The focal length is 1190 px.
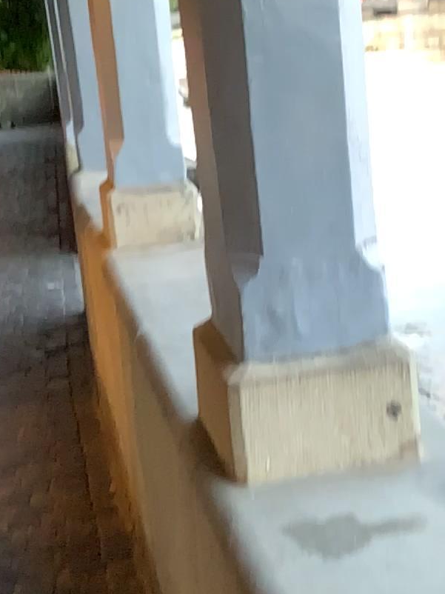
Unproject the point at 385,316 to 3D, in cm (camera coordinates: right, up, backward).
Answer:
(27, -3, -196)

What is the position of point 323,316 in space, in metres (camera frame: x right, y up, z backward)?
(0.15, -0.03, -1.71)

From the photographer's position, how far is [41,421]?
435 centimetres

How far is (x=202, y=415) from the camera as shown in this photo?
1966 mm

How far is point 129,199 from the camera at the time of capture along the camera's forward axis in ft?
12.1

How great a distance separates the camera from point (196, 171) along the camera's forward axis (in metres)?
1.81

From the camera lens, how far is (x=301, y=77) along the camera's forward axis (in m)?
1.64

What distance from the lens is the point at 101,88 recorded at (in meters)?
3.68

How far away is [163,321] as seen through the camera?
266 cm

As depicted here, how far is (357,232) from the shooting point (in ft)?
5.66

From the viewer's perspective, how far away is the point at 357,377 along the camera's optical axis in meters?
1.72
